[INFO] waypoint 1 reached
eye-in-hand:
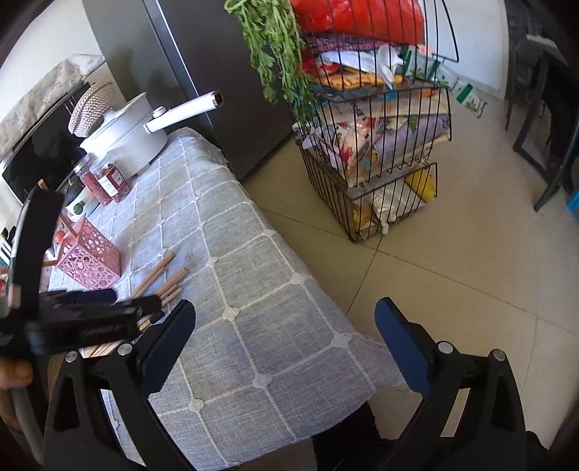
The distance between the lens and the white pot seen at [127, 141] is 0.408 meters.
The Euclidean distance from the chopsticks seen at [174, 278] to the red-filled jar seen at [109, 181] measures 0.364 meters.
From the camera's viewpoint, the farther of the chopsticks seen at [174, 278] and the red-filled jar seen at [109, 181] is the red-filled jar.
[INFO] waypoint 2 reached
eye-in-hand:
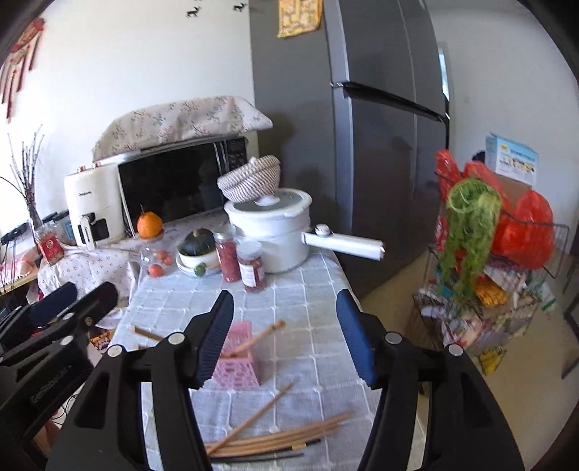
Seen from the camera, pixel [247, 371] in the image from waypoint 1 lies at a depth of 0.167 meters.
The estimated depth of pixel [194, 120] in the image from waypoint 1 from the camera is 0.607 meters.
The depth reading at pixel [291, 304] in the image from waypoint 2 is 0.504 meters.
